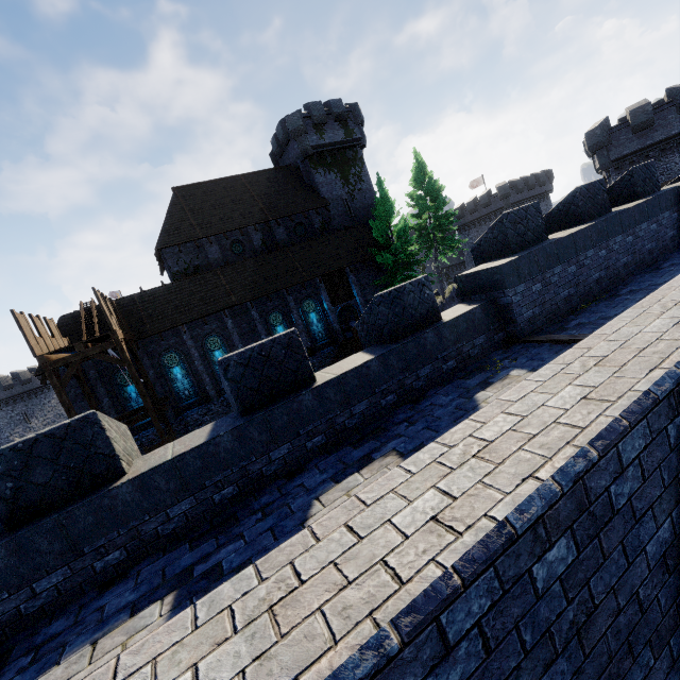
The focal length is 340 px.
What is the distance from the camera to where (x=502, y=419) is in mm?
2615

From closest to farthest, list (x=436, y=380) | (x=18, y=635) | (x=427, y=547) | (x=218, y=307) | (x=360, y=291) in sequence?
(x=427, y=547) < (x=18, y=635) < (x=436, y=380) < (x=218, y=307) < (x=360, y=291)

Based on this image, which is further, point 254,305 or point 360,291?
point 360,291

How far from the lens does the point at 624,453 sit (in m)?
2.10

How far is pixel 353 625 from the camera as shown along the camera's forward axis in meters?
1.47

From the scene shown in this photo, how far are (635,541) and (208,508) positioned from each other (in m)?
4.71

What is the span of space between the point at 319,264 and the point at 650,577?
27.8 metres

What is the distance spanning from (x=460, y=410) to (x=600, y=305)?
4.94m

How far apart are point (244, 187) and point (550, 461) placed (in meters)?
34.0

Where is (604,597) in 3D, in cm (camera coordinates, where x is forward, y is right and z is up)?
(199, 154, -150)

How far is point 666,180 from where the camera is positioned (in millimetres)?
28297

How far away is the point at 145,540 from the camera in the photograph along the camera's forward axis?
4.48 m

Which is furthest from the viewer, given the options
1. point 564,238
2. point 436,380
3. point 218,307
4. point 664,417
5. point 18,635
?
point 218,307

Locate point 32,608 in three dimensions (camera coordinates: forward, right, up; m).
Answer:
(3.99, -3.61, -3.15)

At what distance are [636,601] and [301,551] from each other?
2.13 metres

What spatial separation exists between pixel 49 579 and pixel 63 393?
14.7 meters

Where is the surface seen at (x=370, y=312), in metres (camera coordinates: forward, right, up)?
(6.71, 0.60, 0.53)

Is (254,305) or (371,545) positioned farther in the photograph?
(254,305)

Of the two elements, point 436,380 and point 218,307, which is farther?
point 218,307

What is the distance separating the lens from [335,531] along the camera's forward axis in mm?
2080

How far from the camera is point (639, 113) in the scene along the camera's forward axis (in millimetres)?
27219

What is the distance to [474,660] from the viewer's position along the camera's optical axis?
1561mm

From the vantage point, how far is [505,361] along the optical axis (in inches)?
254
